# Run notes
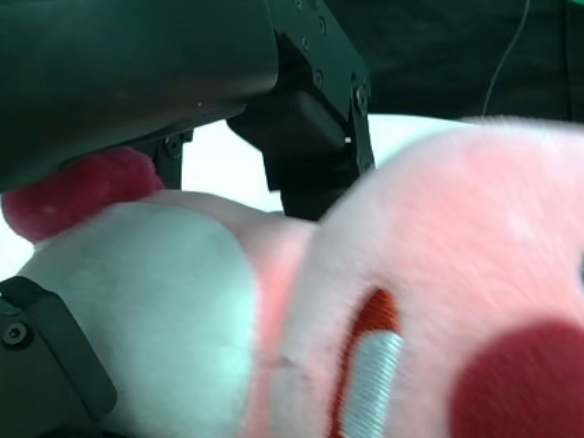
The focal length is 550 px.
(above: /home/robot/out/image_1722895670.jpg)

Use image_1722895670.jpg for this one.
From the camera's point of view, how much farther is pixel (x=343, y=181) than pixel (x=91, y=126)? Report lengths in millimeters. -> about 67 mm
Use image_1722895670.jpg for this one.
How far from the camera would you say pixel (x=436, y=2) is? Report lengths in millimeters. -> about 683 mm
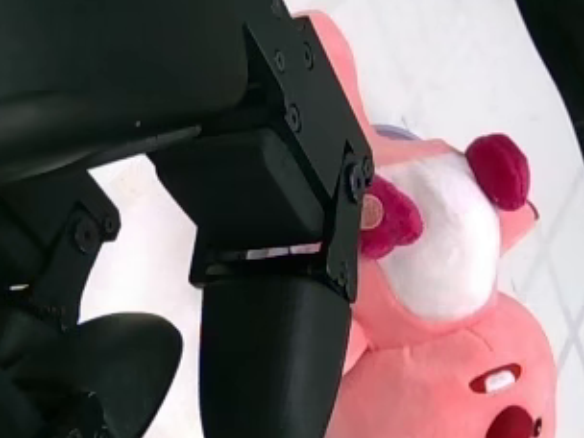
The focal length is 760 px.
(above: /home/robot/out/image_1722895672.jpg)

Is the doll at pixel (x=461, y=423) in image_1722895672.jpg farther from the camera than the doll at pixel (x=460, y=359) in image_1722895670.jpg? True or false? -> true
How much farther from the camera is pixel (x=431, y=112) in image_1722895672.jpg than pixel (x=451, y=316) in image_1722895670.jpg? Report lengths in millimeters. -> 424 mm
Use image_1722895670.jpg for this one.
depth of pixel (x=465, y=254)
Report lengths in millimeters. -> about 67 mm
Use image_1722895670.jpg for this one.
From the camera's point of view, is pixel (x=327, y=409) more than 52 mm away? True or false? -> true
